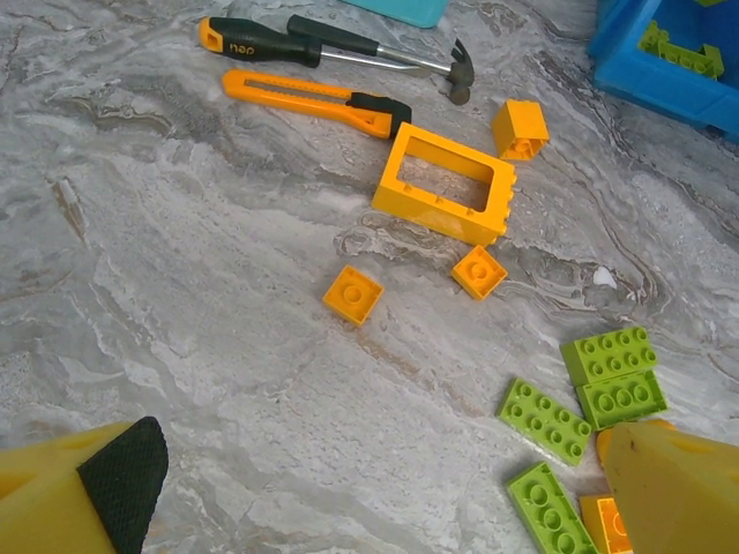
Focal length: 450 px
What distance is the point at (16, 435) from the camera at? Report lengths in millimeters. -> About 253 mm
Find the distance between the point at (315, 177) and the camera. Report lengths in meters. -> About 0.35 m
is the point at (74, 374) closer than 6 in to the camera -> No
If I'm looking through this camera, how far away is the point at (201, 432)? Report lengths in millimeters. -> About 274 mm
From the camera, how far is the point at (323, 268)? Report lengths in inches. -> About 13 in
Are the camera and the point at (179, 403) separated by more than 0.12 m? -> Yes
